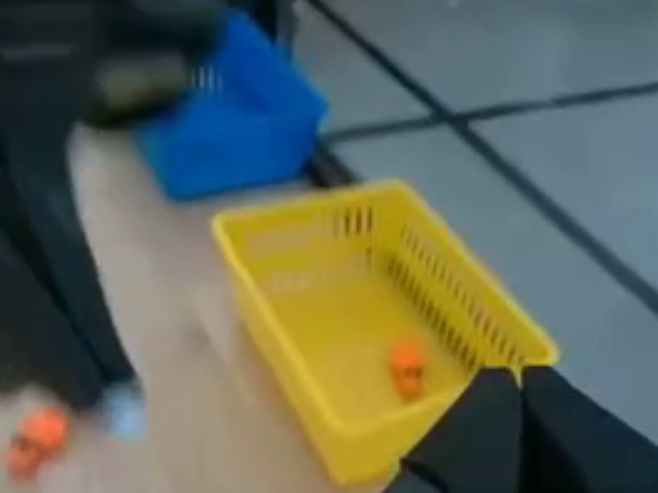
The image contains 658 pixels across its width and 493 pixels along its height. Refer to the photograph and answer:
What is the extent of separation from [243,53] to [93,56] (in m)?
0.397

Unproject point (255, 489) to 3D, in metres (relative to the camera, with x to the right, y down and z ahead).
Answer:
(-0.032, 0.110, 0.370)

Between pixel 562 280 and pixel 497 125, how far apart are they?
0.735 metres

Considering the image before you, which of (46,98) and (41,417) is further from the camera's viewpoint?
(41,417)

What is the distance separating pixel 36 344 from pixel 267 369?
230 millimetres

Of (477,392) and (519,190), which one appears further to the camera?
(519,190)

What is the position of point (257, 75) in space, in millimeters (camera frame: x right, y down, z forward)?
(-49, -123, 599)

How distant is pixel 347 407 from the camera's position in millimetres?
400

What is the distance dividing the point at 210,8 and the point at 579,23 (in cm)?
323.3

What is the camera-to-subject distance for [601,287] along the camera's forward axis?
185.2cm

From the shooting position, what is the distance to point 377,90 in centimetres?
255.9

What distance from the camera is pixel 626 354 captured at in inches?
65.99

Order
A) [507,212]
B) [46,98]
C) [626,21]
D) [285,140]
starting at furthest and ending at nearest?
[626,21], [507,212], [285,140], [46,98]

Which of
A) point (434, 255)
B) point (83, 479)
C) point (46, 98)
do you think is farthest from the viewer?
point (434, 255)

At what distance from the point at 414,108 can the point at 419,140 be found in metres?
0.194

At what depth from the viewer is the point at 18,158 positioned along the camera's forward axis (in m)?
0.209

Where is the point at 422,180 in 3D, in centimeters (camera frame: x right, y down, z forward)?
(25.6, -17.6, 216.3)

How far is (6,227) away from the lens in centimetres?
20.4

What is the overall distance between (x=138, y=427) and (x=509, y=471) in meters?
0.346

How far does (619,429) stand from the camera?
80mm

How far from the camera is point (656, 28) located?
10.628 feet

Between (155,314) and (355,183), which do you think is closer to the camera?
(155,314)

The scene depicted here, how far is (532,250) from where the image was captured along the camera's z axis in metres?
1.951
